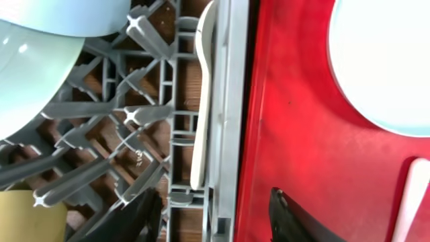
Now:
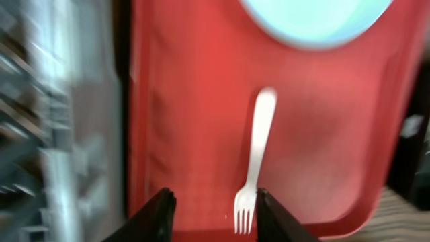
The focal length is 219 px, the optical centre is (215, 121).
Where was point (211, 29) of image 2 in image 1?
[312, 116]
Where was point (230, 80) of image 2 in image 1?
[329, 162]
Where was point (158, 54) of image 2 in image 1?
[264, 140]
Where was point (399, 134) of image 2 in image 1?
out of view
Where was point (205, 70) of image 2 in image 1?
[306, 153]
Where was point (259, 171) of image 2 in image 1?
out of view
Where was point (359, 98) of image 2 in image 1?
out of view
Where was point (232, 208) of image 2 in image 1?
out of view
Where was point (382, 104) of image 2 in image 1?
out of view
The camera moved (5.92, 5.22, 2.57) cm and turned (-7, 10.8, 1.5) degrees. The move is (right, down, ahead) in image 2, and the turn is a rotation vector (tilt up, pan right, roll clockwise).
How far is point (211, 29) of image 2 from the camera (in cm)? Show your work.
Same point in image 1: (312, 116)
Lens distortion: small
Corrected for the turn = (312, 116) rotated by (7, -10.8, -1.5) degrees = (266, 88)
Disparity in y = 88 − 29 = 59 px
Pixels from centre = 88 − 121 = -33 px
Depth = (focal length × move down − pixels from centre × move ahead) ÷ disparity = (219 × 5.22 − (-33) × 2.57) ÷ 59 = (1143.18 − (-84.81)) ÷ 59 = 1227.99 ÷ 59 = 20.8 cm
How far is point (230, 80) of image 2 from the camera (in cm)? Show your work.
Same point in image 1: (329, 162)
Lens distortion: small
Corrected for the turn = (329, 162) rotated by (7, -10.8, -1.5) degrees = (280, 131)
Disparity in y = 131 − 80 = 51 px
Pixels from centre = 131 − 121 = 10 px
Depth = (focal length × move down − pixels from centre × move ahead) ÷ disparity = (219 × 5.22 − 10 × 2.57) ÷ 51 = (1143.18 − 25.7) ÷ 51 = 1117.48 ÷ 51 = 21.9 cm
